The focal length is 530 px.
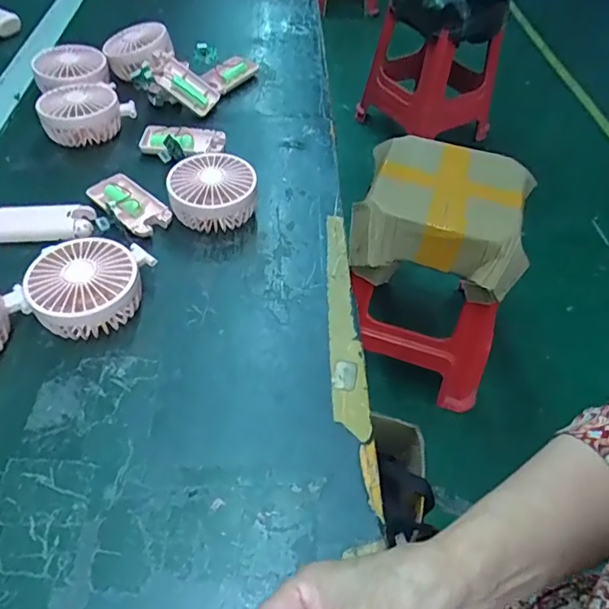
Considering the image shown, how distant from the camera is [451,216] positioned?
1254 mm

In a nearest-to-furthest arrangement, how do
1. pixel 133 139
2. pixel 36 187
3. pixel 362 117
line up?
pixel 36 187, pixel 133 139, pixel 362 117

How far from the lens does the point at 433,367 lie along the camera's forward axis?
1199 mm

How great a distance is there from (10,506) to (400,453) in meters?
0.68

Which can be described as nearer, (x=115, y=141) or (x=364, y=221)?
(x=115, y=141)

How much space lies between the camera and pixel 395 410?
130.6cm

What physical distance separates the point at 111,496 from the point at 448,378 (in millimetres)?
989

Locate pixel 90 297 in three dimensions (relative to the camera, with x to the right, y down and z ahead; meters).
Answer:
(-0.169, -0.006, 0.417)

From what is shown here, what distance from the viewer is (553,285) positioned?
4.742 feet

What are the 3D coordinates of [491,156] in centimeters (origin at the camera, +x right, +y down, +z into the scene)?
(40.1, -31.7, 111.8)

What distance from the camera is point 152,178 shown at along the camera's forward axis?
0.60 m

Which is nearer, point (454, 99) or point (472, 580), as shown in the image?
point (472, 580)

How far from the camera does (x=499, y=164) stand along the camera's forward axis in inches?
43.77

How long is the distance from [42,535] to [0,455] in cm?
7.2

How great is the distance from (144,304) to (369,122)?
1.84 metres

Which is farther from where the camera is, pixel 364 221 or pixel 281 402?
pixel 364 221

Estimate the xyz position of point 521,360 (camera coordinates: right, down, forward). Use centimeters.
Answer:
(54.1, 14.0, 130.6)

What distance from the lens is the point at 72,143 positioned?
604mm

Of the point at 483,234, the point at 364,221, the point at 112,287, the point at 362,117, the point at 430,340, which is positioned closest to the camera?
the point at 112,287

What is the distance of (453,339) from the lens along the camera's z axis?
1.16 metres

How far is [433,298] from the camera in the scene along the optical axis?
5.066 feet

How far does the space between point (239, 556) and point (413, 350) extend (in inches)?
35.63

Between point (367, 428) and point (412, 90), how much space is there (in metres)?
1.98
